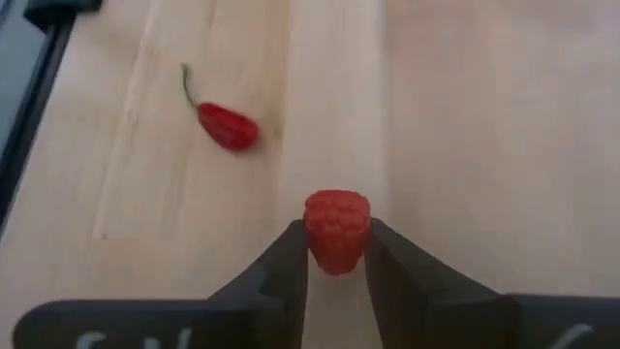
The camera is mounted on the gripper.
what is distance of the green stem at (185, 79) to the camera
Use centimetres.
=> 16.4 cm
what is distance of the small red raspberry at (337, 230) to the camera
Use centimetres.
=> 9.1 cm
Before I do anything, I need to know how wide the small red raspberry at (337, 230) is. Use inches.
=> 0.7 in
